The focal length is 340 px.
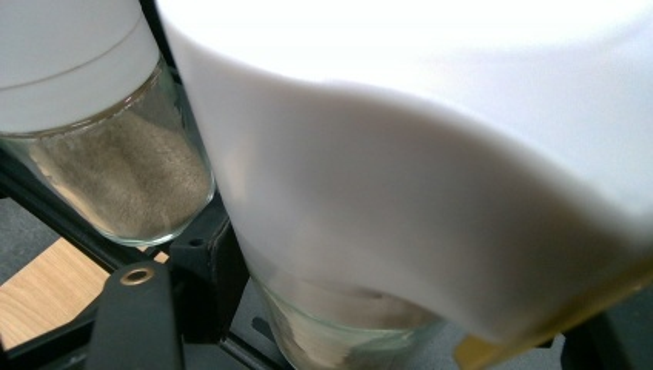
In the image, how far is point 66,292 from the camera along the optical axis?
451 millimetres

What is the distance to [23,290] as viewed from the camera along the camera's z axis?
0.454 m

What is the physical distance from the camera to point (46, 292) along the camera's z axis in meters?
0.451
